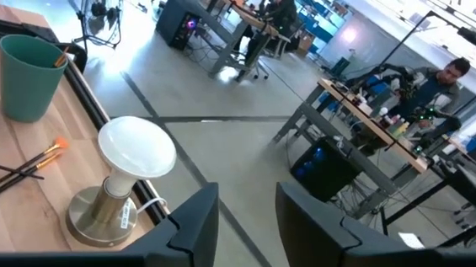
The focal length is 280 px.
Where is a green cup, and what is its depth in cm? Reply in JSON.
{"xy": [30, 76], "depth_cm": 39.9}
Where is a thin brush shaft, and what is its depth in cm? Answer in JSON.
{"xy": [38, 157], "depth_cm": 42.7}
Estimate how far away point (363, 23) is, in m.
4.338
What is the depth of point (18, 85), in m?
0.407
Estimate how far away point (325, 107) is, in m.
3.139
